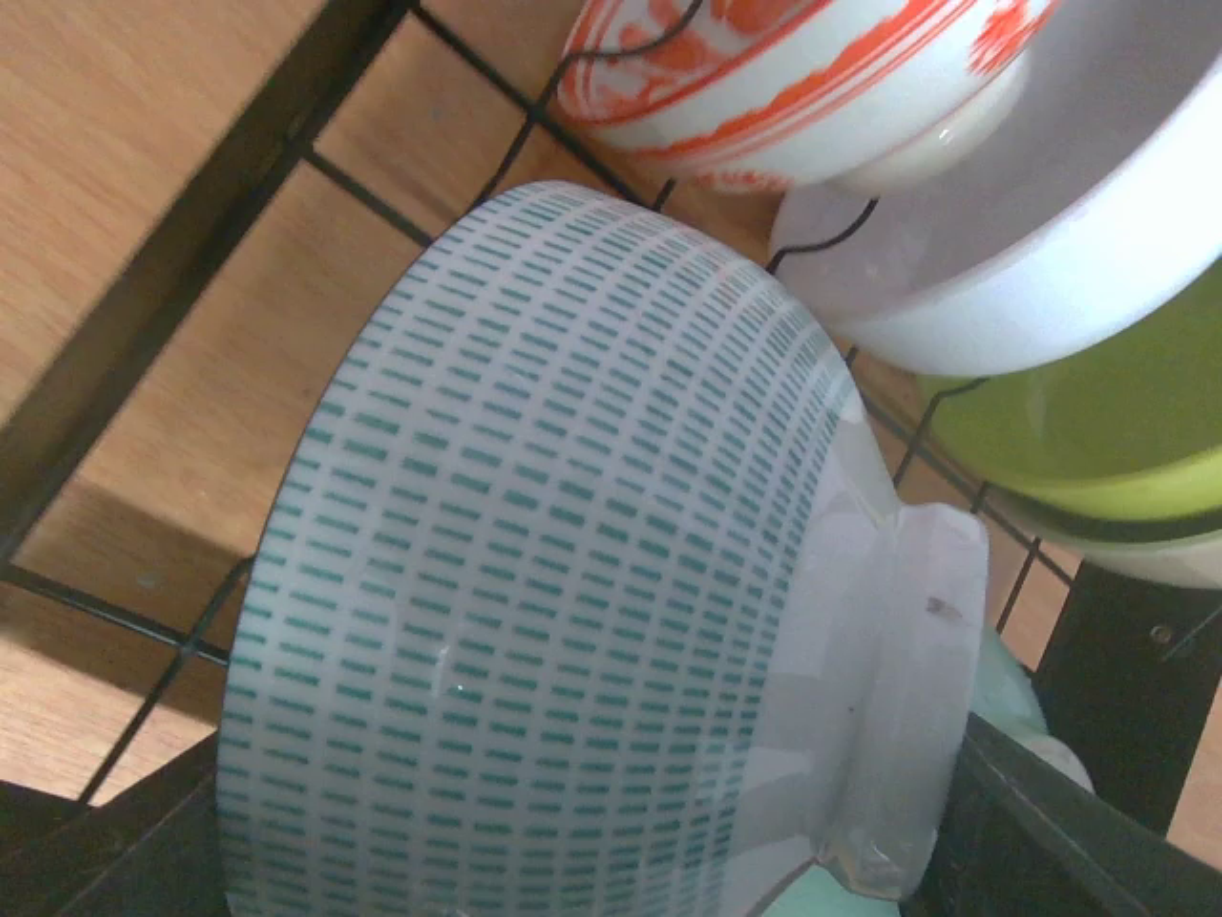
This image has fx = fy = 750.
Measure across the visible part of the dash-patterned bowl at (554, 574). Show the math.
Real span ~ 7.1 cm
Edge pixels: (260, 549), (988, 549)
Span in pixels = 988 - 260 = 728 px
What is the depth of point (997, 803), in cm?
6.6
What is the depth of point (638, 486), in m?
0.065
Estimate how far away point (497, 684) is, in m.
0.061
